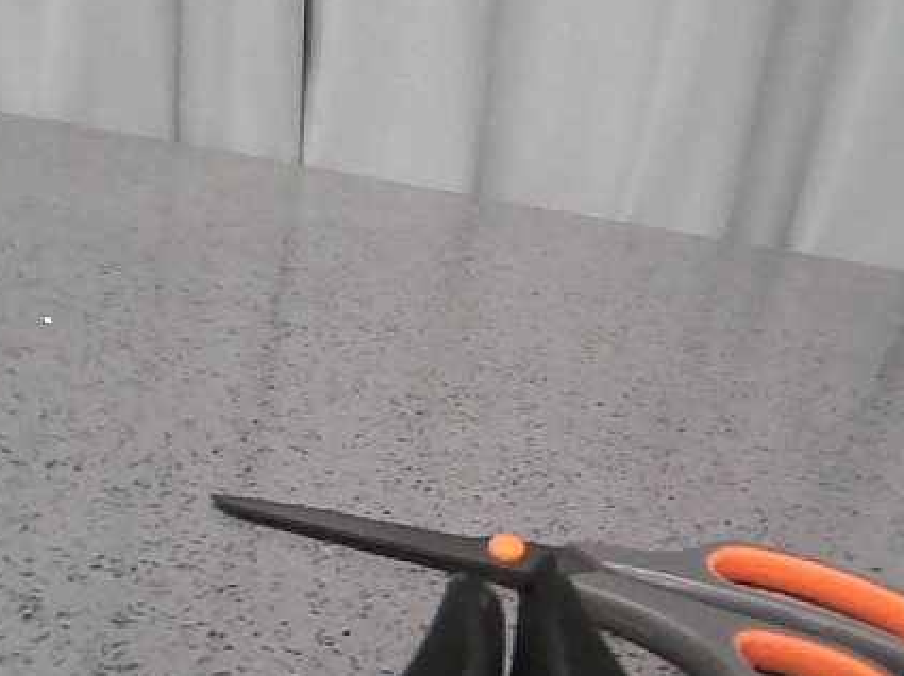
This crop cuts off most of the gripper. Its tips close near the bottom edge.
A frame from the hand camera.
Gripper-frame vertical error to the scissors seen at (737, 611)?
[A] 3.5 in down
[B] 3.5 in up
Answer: A
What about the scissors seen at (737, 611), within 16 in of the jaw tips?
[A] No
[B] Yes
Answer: B
